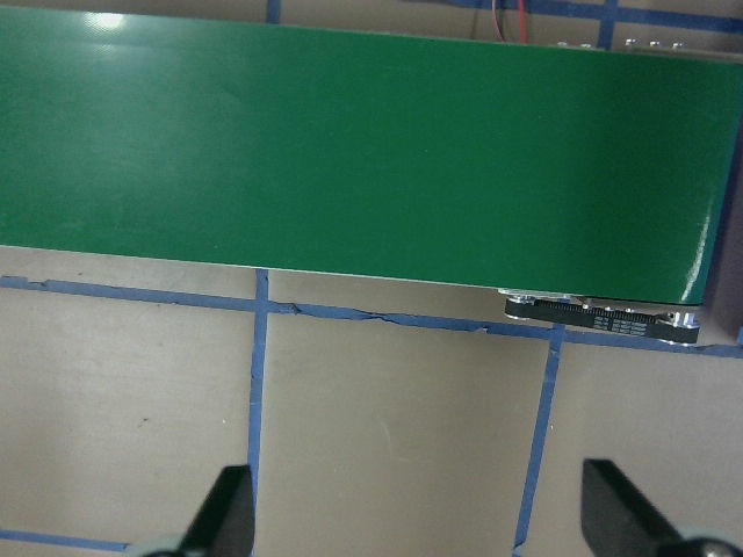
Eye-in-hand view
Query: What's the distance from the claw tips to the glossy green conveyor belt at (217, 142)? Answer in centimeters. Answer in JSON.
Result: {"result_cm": 25}
